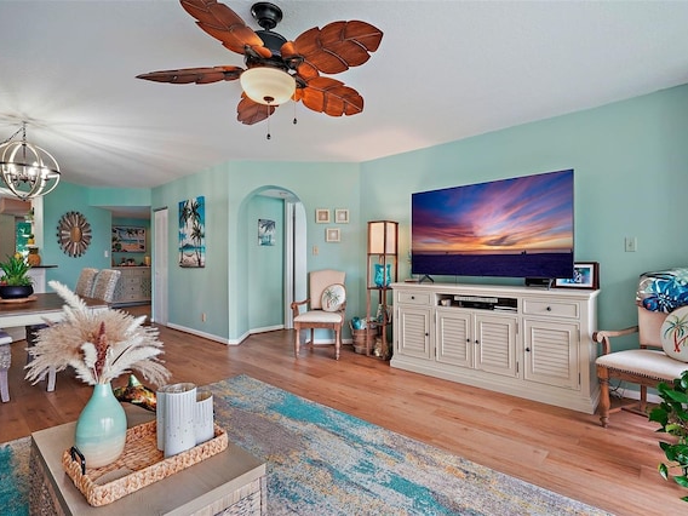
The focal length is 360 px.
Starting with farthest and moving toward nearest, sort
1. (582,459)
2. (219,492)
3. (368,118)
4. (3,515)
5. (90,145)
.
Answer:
(90,145) → (368,118) → (582,459) → (3,515) → (219,492)

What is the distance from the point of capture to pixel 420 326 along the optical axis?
364cm

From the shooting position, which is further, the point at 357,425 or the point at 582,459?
the point at 357,425

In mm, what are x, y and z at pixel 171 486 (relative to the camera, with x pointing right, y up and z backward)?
(-529, -704, -1144)

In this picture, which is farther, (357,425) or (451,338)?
(451,338)

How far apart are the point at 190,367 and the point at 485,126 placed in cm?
383

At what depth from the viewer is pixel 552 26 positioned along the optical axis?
1.95m

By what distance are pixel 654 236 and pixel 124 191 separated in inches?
301

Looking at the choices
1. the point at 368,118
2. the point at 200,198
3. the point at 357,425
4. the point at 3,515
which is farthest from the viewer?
the point at 200,198

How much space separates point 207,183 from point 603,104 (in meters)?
4.69

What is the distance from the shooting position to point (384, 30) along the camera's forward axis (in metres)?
2.02

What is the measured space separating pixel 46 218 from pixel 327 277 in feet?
16.3

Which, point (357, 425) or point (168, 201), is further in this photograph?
point (168, 201)

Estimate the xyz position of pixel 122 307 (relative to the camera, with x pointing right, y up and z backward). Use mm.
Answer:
(-5202, -1161, -8814)

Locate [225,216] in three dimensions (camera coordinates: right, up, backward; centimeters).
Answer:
(-156, 55, -490)

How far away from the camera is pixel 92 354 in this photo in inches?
46.5

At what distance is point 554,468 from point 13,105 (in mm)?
4697

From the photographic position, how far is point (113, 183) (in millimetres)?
6317

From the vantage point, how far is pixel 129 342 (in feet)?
4.15

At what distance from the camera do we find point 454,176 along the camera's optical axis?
388 centimetres

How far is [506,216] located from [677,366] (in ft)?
5.27

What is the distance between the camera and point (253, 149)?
14.2ft

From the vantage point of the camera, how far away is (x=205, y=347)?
475 centimetres
